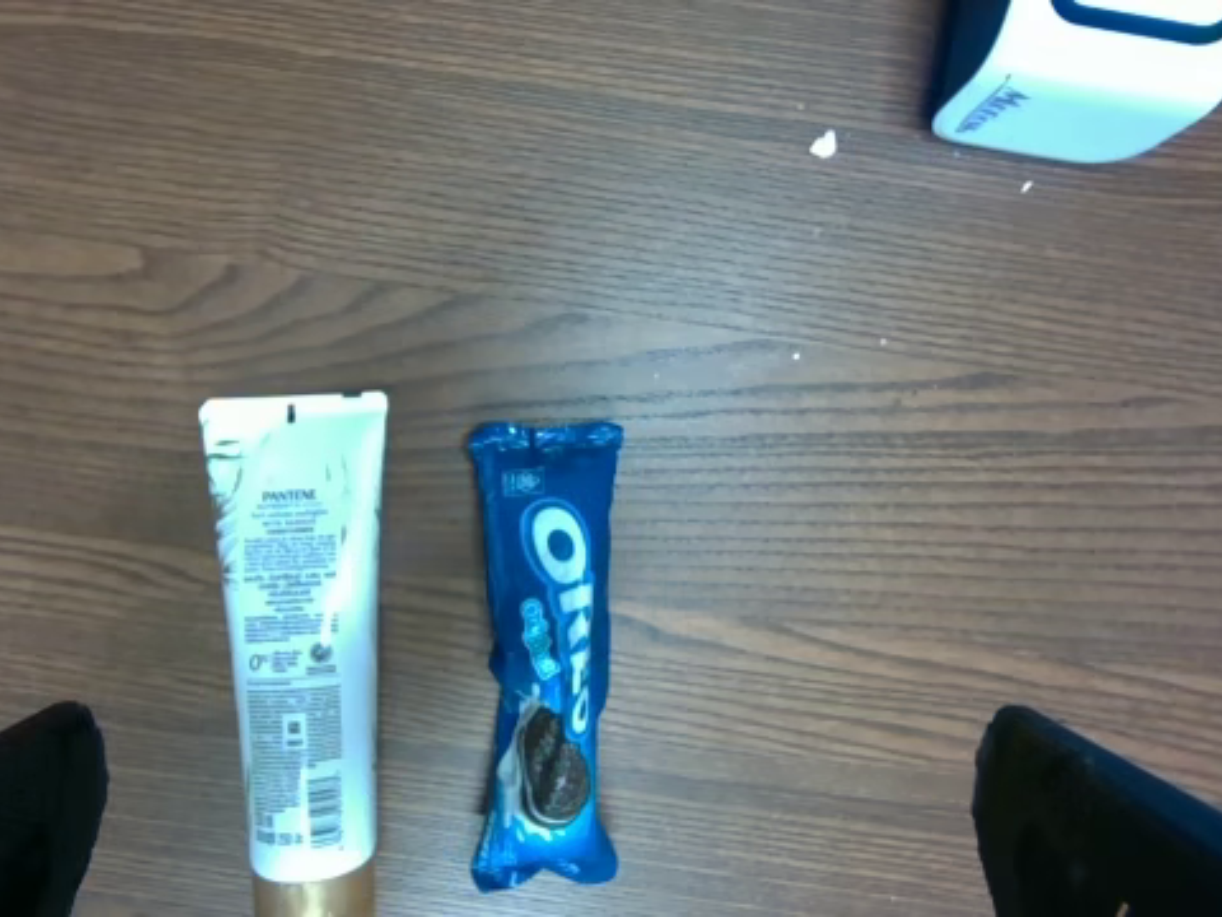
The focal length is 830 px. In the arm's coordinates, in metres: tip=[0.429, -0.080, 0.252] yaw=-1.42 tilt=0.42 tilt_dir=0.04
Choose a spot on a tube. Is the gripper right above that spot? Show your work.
Tube: at (296, 447)
Going straight down, the gripper lands at: (499, 527)
Offset right in the picture ≈ -0.082 m
Offset up in the picture ≈ 0.031 m
Picture right, in the arm's axes = (cos(yaw), sin(yaw)) = (cos(-1.42), sin(-1.42)) = (0.150, -0.989)
Picture up, in the arm's axes = (-sin(yaw), cos(yaw)) = (0.989, 0.150)
Move = offset right × picture right + offset up × picture up = -0.082 × (0.150, -0.989) + 0.031 × (0.989, 0.150) = (0.018, 0.086) m
New position = tip + move = (0.429, -0.080) + (0.018, 0.086) = (0.447, 0.006) m
Distance to move = √(0.018² + 0.086²) = 0.088 m
Lined up (within 0.02 m)? 0.088 ≥ 0.02, so no
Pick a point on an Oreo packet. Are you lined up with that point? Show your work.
Oreo packet: at (543, 469)
Going straight down, the gripper lands at: (499, 527)
Offset right in the picture ≈ 0.018 m
Offset up in the picture ≈ 0.023 m
Picture right, in the arm's axes = (cos(yaw), sin(yaw)) = (cos(-1.42), sin(-1.42)) = (0.150, -0.989)
Picture up, in the arm's axes = (-sin(yaw), cos(yaw)) = (0.989, 0.150)
Move = offset right × picture right + offset up × picture up = 0.018 × (0.150, -0.989) + 0.023 × (0.989, 0.150) = (0.025, -0.014) m
New position = tip + move = (0.429, -0.080) + (0.025, -0.014) = (0.454, -0.094) m
Distance to move = √(0.025² + (-0.014)²) = 0.029 m
Lined up (within 0.02 m)? 0.029 ≥ 0.02, so no
